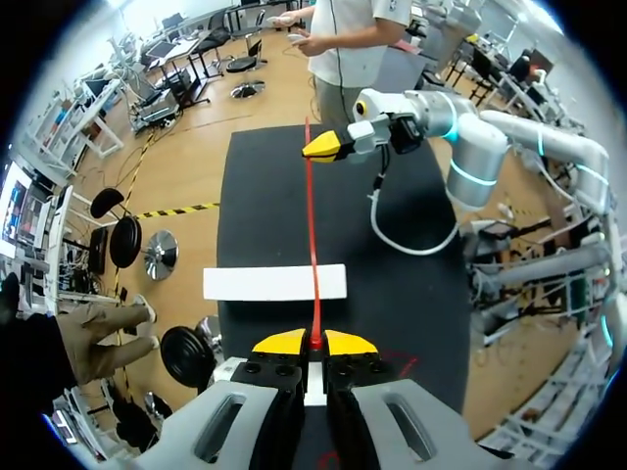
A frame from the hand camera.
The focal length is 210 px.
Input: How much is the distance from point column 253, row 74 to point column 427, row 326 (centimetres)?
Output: about 280.4 centimetres
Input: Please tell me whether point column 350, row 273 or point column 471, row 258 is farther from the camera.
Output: point column 471, row 258
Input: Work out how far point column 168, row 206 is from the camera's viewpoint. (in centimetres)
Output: about 133.2 centimetres
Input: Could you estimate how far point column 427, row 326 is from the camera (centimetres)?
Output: about 46.1 centimetres
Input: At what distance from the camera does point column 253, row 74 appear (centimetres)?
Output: about 179.4 centimetres
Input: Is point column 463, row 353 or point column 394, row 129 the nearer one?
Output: point column 394, row 129
